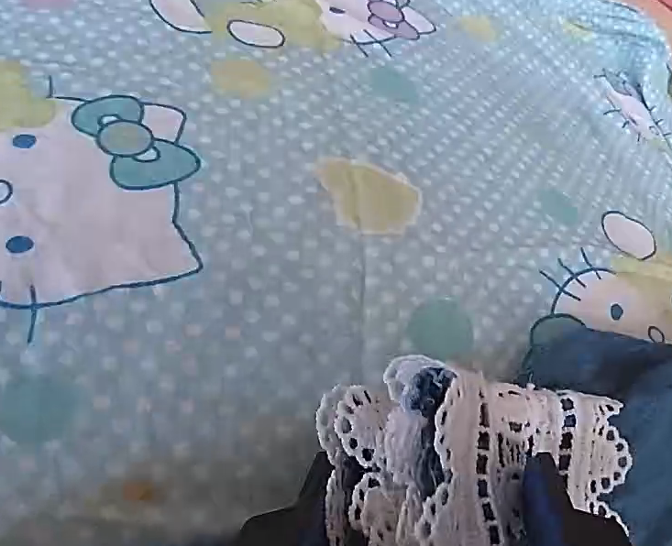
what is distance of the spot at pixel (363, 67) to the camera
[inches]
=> 8.1in
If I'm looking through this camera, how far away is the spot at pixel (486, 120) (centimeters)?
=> 21.9cm
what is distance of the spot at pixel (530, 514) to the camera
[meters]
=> 0.093m
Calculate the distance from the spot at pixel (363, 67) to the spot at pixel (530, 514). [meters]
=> 0.170m
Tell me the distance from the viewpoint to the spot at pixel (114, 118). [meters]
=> 0.150m
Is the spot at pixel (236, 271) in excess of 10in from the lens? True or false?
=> false
